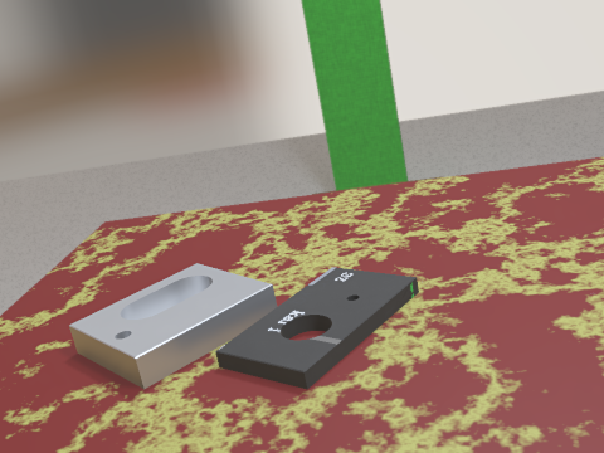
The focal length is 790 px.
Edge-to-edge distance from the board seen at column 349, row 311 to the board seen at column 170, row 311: 8 mm
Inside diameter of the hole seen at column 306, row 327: 27 mm
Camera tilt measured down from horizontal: 19 deg
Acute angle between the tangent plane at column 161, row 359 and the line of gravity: 0 deg
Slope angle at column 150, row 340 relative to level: 1 deg
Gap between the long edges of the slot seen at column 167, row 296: 29 mm
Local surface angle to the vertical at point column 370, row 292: 90 deg
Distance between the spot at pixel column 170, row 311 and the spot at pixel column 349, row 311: 97 mm
